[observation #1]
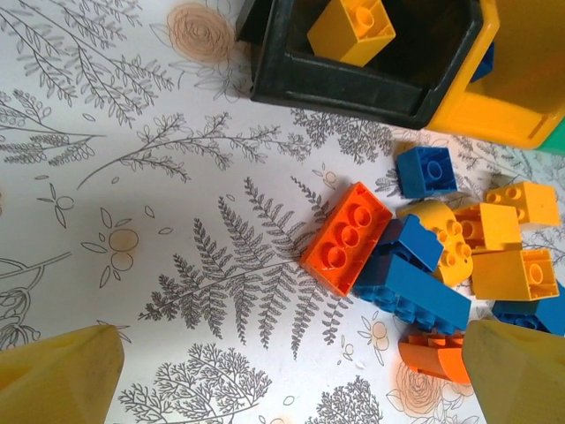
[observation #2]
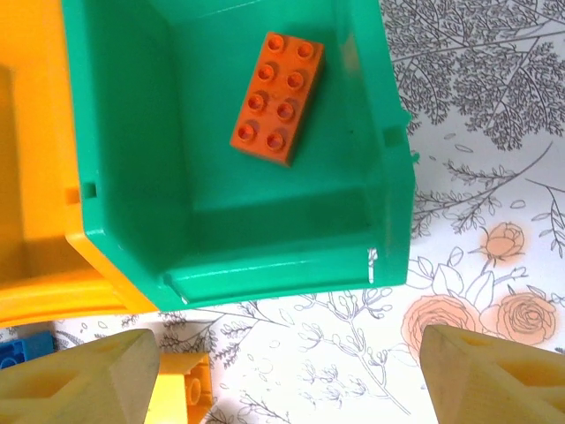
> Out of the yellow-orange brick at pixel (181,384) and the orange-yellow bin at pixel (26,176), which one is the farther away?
The orange-yellow bin.
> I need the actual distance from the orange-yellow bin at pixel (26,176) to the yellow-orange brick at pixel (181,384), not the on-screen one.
Around 6.8 inches.
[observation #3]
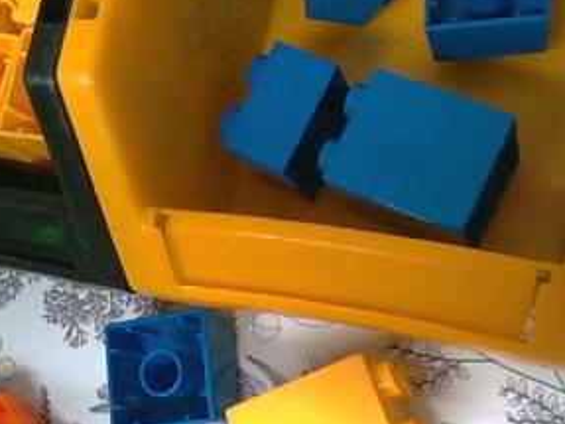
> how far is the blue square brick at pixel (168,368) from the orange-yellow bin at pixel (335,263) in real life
Around 2.6 inches.
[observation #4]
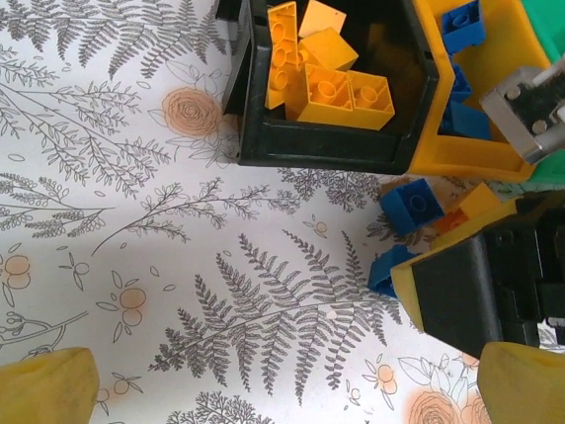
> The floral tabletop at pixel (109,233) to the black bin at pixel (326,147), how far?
Around 5.4 inches.
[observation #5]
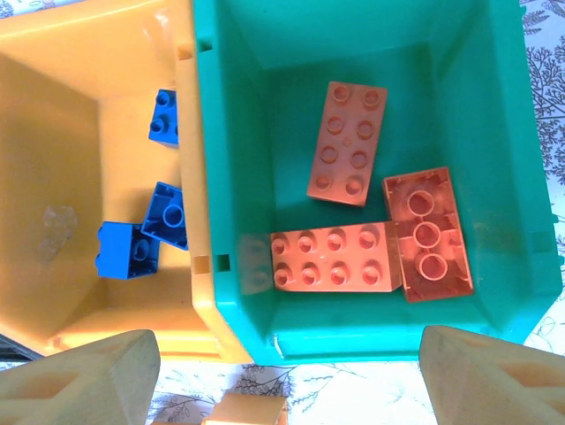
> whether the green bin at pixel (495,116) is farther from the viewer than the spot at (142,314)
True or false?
False.
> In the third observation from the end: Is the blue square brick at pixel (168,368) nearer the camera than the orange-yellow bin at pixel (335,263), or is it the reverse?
The orange-yellow bin.
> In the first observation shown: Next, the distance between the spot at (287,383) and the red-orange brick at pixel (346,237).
Around 3.4 inches.
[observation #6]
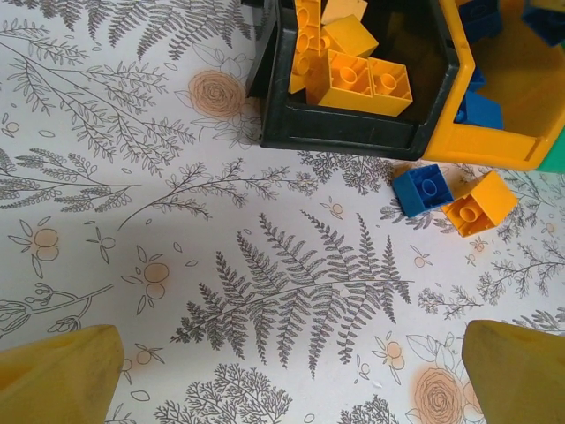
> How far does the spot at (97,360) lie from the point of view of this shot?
Around 3.3 inches.
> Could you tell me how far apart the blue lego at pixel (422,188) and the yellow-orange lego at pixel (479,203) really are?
Around 1.7 inches.
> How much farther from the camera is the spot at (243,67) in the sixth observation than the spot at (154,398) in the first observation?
4.0 inches.
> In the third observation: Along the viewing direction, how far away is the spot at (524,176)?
Around 8.3 inches.
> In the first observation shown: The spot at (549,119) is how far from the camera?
Around 10.1 inches.
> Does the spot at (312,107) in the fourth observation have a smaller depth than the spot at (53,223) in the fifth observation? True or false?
False.
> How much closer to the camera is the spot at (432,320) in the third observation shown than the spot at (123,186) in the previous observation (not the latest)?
2.1 inches.
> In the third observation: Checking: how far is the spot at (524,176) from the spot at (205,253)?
Around 3.5 inches.
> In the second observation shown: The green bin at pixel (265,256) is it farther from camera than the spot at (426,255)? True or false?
False.
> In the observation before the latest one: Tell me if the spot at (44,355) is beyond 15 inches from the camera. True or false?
False.
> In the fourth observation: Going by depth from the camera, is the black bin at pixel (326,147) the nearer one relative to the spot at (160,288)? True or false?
False.
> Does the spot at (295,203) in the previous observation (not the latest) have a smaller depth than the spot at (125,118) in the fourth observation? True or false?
True.
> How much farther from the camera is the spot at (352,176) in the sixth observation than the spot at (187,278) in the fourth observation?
1.6 inches.
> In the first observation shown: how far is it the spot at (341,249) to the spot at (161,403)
Around 4.7 inches.
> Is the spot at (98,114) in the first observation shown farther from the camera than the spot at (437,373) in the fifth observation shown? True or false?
True.
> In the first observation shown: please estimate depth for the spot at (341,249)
Around 7.8 inches.
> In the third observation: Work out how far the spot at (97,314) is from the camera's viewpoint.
Around 9.8 inches.
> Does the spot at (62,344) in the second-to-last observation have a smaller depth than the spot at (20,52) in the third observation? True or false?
True.
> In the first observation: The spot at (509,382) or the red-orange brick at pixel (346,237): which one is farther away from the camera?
The red-orange brick at pixel (346,237).
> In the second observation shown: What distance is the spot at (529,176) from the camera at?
Around 6.8 inches.
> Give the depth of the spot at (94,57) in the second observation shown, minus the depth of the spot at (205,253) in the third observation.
-2.3 inches.
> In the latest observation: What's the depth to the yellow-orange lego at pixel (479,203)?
Around 9.8 inches.
